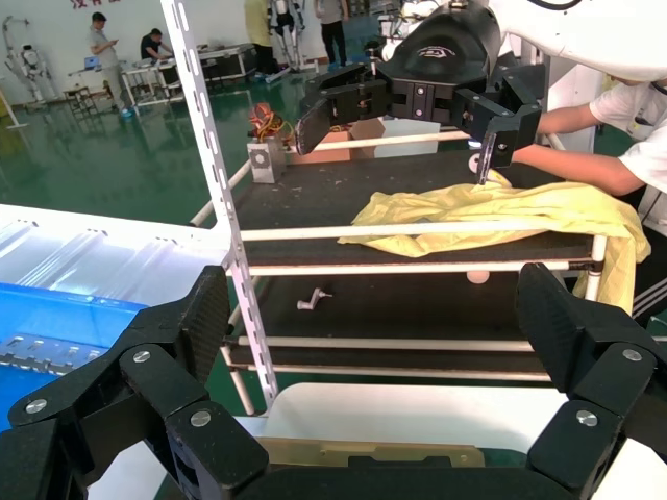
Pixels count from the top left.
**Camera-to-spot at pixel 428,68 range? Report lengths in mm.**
303 mm

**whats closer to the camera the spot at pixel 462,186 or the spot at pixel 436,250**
The spot at pixel 436,250

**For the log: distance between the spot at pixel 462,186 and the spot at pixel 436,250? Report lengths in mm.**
312 mm

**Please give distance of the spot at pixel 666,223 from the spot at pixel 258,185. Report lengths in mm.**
1224 mm

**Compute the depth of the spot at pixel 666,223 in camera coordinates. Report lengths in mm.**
1026 mm

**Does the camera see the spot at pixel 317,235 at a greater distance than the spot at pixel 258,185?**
No

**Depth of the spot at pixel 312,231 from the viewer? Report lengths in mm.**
1175 mm

